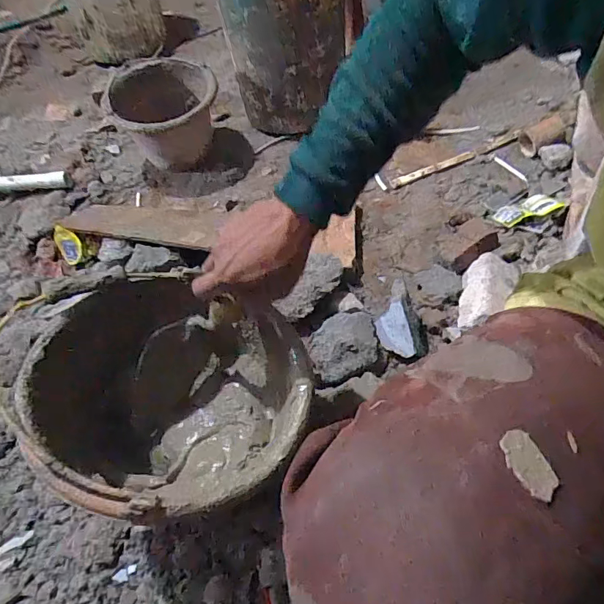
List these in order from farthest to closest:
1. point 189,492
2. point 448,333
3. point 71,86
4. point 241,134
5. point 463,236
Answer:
point 71,86
point 241,134
point 463,236
point 448,333
point 189,492

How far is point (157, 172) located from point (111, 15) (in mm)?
621

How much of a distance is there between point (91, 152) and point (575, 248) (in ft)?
3.426

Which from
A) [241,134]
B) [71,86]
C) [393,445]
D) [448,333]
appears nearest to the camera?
[393,445]

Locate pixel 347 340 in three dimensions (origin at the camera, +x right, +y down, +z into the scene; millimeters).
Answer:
(68, 57, 664)

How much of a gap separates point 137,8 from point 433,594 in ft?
5.320

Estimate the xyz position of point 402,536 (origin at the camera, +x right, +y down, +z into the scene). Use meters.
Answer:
(0.037, 0.086, 0.164)

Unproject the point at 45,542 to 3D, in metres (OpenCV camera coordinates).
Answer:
(-0.308, 0.289, 0.536)

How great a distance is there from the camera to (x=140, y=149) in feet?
3.455

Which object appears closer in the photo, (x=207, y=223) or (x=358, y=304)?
(x=358, y=304)

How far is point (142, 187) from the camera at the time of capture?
3.280ft

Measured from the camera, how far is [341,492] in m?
0.182

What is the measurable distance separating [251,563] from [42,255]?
71.3 cm

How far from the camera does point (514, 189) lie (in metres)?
0.890

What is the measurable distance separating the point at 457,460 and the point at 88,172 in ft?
3.522

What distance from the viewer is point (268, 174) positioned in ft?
3.374

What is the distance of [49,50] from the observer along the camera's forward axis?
5.173 ft

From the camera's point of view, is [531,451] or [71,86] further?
[71,86]

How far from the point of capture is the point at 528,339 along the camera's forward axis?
0.970 feet

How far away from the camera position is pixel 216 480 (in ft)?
1.618

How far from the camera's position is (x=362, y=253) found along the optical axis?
0.815 meters

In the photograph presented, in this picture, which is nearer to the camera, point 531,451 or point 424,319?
point 531,451

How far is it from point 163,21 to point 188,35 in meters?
0.112
